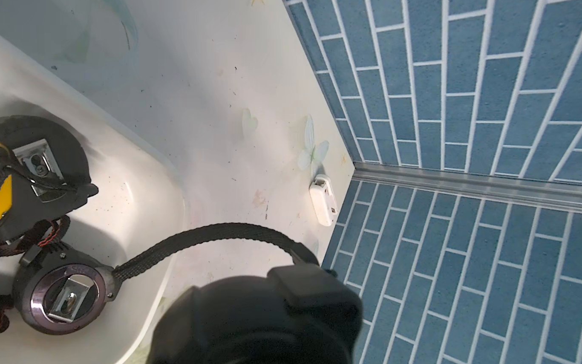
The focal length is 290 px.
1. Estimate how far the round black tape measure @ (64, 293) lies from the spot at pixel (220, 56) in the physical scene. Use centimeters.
26.1 cm
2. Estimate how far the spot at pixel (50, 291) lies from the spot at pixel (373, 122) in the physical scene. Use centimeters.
57.1 cm
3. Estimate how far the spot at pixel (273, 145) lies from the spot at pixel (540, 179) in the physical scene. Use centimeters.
51.2 cm
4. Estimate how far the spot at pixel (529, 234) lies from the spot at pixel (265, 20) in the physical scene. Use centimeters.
59.6 cm
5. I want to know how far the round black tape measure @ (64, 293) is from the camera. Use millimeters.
176 mm
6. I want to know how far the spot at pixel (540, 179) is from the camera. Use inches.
24.1 in
